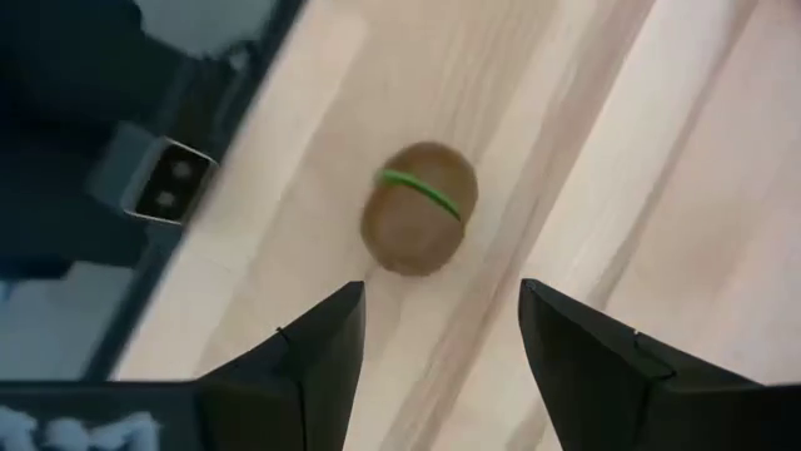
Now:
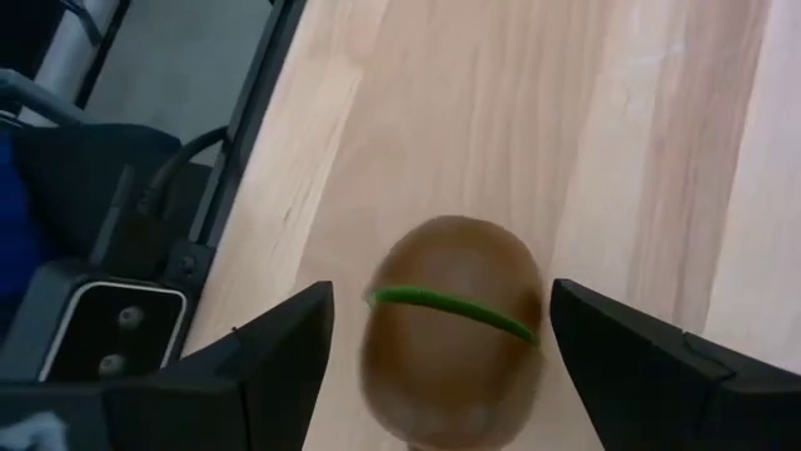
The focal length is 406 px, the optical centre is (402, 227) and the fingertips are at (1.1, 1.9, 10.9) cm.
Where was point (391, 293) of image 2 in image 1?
[393, 177]
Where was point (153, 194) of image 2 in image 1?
[202, 86]
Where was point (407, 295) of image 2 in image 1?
[403, 180]
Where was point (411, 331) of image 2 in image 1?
[401, 202]
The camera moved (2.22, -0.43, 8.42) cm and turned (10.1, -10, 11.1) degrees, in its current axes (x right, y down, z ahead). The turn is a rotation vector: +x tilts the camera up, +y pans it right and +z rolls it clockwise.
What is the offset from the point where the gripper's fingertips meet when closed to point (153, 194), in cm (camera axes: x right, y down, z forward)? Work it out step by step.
Match in image 1: (202, 86)
Lens distortion: small
With the camera's turn undone = (202, 86) rotated by (-10.1, 10, -11.1) degrees = (275, 199)
Shift in x = 275 − 153 = 122 px
Pixels from centre = 275 − 402 = -127 px
Depth = (focal length × move right − pixels from centre × move ahead) / shift = (406 × 2.22 − (-127) × 8.42) / 122 = (901.32 − (-1069.34)) / 122 = 1970.66 / 122 = 16.2 cm
Right of the camera = (x − centre x) × depth / focal length = (153 − 402) × 16.2 / 406 = -9.9 cm
Down from the camera = (y − centre y) × depth / focal length = (194 − 227) × 16.2 / 406 = -1.3 cm
From the fingertips = (right, down, depth) − fingertips = (-9.9, -1.3, 16.2) − (1.1, 1.9, 10.9) = (-11.0, -3.2, 5.3) cm
Between the fingers? no
